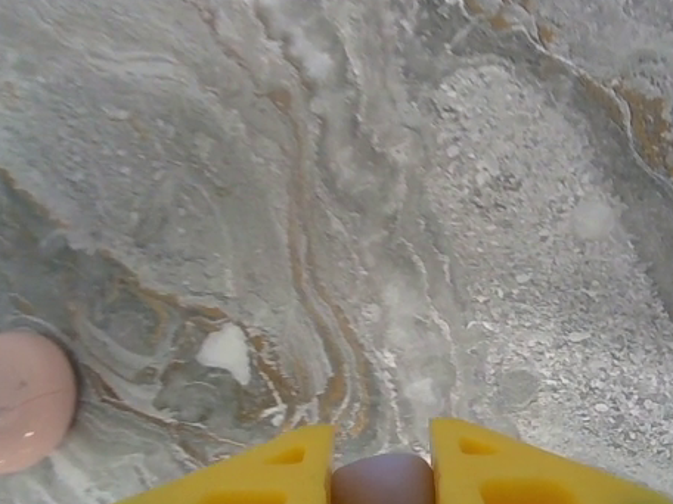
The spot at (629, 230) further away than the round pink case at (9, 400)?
no
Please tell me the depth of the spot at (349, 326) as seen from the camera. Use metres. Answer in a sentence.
Looking through the camera, the spot at (349, 326) is about 0.188 metres away.
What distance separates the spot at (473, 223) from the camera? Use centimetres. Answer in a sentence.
In camera coordinates, the spot at (473, 223) has a depth of 17.7 centimetres.
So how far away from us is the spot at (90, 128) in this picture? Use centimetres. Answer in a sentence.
The spot at (90, 128) lies at roughly 23.5 centimetres from the camera.
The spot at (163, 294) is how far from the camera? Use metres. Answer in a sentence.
From the viewpoint of this photo, the spot at (163, 294) is 0.214 metres away.
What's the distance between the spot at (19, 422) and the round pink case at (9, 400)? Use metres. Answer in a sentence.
Measured in 3D, the distance from the spot at (19, 422) to the round pink case at (9, 400) is 0.009 metres.
